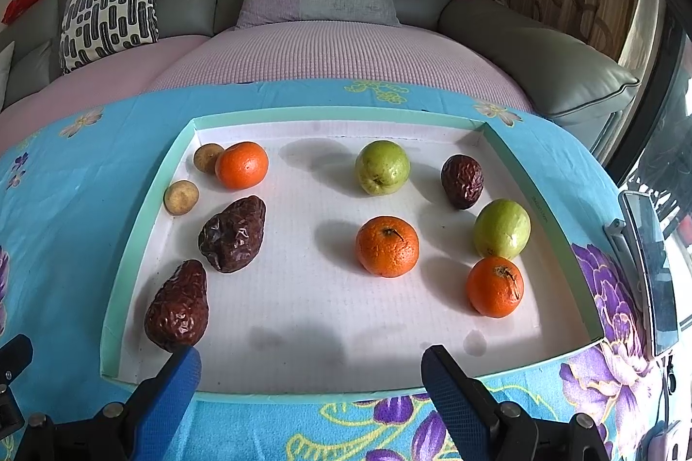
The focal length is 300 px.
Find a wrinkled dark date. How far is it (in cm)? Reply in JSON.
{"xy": [231, 238], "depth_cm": 15.3}
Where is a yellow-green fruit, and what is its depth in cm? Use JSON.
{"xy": [182, 195], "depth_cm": 19.0}
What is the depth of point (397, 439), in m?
0.124
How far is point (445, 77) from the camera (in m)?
0.367
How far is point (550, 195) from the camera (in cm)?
21.6
